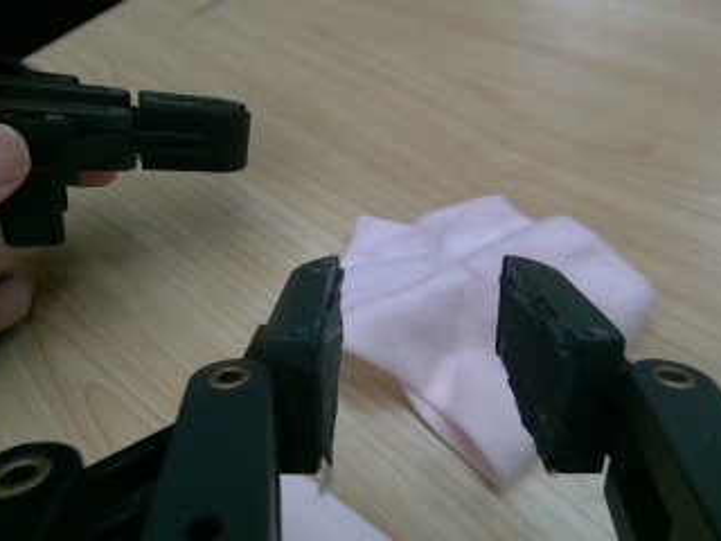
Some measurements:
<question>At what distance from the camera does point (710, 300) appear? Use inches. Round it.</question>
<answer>About 7 in.</answer>
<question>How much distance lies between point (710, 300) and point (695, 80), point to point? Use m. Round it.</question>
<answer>About 0.13 m.</answer>
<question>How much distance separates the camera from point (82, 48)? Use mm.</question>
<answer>About 347 mm.</answer>
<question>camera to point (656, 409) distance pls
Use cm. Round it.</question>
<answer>About 6 cm.</answer>
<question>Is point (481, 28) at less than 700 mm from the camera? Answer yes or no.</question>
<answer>Yes.</answer>
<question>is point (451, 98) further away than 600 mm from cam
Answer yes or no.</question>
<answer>No.</answer>
